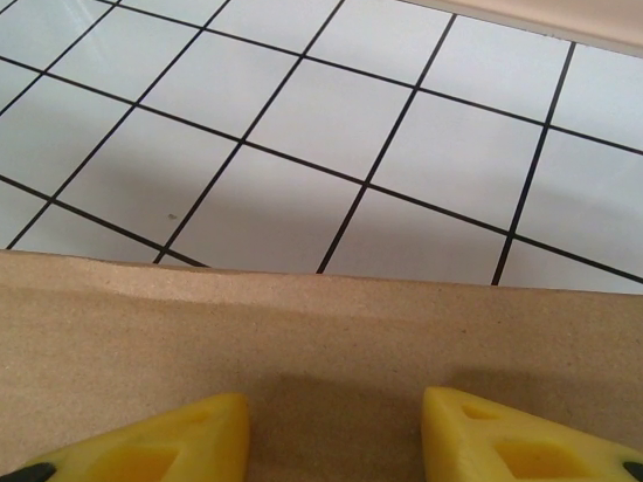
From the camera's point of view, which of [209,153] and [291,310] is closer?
[291,310]

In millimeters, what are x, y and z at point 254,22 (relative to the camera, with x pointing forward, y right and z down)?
(411, -60, -193)

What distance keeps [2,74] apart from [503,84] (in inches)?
16.47

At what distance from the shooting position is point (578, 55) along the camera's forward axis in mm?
366

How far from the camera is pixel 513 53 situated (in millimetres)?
372

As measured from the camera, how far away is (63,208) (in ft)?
1.061

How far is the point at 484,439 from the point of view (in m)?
0.069

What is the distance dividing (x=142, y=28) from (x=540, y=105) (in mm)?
347

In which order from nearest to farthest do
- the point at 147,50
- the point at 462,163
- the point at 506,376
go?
the point at 506,376, the point at 462,163, the point at 147,50

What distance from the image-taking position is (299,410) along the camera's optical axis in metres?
0.094

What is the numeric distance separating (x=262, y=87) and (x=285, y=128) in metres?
0.049

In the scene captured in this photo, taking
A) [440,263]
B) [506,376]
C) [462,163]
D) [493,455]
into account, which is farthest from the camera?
[462,163]

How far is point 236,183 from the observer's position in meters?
0.325

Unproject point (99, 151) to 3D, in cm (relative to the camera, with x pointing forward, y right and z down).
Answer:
(34.8, -16.7, -6.7)

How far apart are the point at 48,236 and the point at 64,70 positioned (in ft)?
0.554

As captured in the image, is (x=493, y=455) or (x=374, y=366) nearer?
(x=493, y=455)

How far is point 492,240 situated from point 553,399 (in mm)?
212

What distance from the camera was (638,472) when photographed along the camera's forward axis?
0.060m

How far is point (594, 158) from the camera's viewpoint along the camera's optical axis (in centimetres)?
31.6

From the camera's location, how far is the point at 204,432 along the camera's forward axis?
73 mm

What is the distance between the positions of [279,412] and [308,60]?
34.2 centimetres

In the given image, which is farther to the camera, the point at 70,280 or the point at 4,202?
the point at 4,202

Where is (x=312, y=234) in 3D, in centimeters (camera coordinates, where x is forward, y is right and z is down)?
(30.1, -0.6, -0.4)
